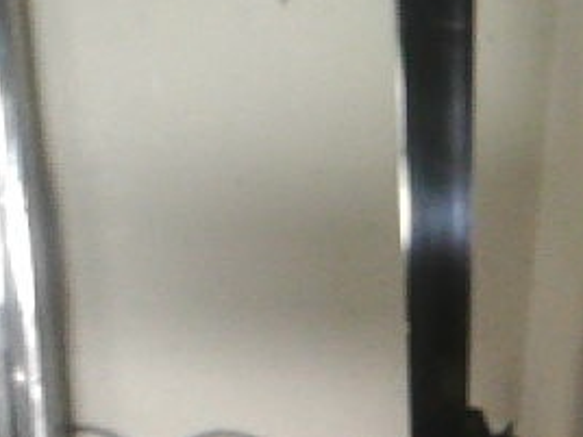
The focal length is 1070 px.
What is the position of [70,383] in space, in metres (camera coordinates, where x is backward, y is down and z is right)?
(-0.162, 0.024, -0.032)

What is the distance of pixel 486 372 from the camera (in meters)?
0.150

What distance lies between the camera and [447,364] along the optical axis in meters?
0.110

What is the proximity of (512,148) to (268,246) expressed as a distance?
37 mm

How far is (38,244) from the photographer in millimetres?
157

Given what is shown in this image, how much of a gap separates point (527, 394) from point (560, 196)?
0.030 meters

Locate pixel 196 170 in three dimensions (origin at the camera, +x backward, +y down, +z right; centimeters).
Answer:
(-15.1, -0.7, -1.3)

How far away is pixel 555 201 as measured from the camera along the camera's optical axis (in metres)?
0.140

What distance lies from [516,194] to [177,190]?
47 mm

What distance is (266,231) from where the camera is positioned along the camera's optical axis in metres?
0.151

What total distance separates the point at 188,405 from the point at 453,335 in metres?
0.061

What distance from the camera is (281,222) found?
0.494 ft

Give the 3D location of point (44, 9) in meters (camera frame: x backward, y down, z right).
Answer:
(-0.149, -0.028, -0.032)

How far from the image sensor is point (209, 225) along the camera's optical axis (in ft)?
0.500

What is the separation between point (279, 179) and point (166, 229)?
18 mm

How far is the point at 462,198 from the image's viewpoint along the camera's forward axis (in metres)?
0.106

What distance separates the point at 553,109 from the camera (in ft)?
0.456

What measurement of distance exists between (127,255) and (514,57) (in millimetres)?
61
